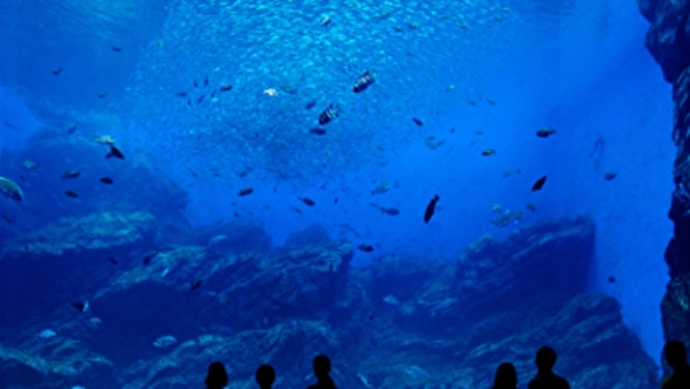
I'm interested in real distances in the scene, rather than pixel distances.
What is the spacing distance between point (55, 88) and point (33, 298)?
20.9 m

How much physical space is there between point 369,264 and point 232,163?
16.7 meters

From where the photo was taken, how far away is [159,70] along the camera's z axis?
3504cm

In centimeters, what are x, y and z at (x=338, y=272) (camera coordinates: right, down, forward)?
(-39, 411, 2628)

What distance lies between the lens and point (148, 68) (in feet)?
116

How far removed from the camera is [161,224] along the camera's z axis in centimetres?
3202

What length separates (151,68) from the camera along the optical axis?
116 ft

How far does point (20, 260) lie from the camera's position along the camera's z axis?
24492 mm

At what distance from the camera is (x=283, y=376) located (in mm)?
20255

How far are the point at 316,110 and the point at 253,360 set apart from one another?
68.3 ft

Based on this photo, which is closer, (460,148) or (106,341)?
(106,341)

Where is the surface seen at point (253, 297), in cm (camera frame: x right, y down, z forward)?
(-442, 498, 2391)

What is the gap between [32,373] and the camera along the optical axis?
18275 millimetres

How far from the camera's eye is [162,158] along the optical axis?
48.9m

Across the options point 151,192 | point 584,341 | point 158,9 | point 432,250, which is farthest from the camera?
point 432,250

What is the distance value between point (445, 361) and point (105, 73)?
30844 mm

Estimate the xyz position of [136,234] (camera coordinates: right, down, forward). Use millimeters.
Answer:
(-11468, 2207, 27081)

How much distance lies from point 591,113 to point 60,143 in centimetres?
4034

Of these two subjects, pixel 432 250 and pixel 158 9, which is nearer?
pixel 158 9

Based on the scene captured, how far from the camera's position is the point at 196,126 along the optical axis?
40.6m

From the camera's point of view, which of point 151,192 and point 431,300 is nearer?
point 431,300

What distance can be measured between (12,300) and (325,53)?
72.1ft

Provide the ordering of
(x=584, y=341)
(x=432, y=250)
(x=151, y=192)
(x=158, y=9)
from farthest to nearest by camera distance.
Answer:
(x=432, y=250)
(x=151, y=192)
(x=158, y=9)
(x=584, y=341)
